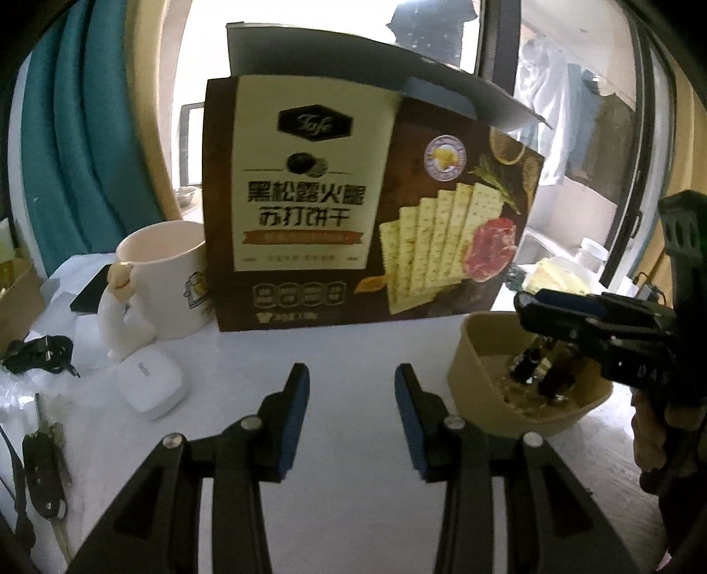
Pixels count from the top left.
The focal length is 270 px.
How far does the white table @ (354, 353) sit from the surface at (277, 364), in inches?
2.7 in.
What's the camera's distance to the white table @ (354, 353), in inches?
9.3 in.
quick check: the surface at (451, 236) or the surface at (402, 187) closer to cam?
The surface at (402, 187).
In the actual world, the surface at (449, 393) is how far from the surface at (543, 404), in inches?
3.9 in.
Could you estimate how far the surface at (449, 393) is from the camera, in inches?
8.3 in.
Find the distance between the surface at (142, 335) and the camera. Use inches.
7.2 in.
